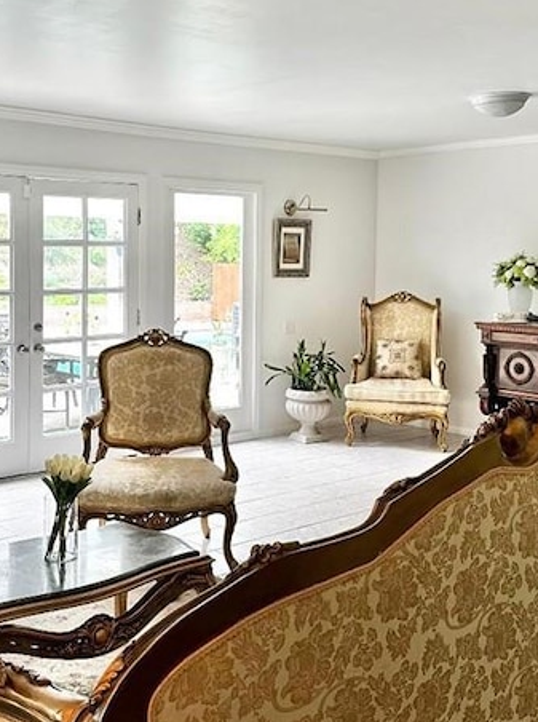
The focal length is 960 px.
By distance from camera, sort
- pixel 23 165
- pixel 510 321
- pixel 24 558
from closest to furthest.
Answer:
1. pixel 24 558
2. pixel 23 165
3. pixel 510 321

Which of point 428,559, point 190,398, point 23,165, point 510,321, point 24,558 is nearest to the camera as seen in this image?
point 428,559

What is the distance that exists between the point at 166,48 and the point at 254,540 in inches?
97.1

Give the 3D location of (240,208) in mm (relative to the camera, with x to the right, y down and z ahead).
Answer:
(-223, -1177, 7321)

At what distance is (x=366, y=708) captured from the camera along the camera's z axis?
1.58m

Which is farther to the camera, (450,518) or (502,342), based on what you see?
(502,342)

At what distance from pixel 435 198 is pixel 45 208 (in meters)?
3.25

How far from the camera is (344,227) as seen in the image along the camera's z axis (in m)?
7.97

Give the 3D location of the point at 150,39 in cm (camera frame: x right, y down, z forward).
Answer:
(-48, -130, 380)

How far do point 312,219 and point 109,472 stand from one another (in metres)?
3.89

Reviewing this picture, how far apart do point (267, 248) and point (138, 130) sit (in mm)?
1490

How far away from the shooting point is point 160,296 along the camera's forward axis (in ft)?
22.2

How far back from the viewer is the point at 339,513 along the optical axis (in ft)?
18.1

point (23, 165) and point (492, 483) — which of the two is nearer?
point (492, 483)

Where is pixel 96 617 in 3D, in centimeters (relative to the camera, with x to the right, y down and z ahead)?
(-52, 76, 288)

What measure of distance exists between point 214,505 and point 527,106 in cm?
303

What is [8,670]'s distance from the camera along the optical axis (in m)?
1.35

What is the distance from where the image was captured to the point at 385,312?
7.72 metres

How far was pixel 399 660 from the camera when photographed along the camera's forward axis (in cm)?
163

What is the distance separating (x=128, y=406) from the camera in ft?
15.8

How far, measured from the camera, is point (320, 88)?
495 cm

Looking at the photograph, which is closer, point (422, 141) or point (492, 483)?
point (492, 483)

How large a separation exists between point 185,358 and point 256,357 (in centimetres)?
254
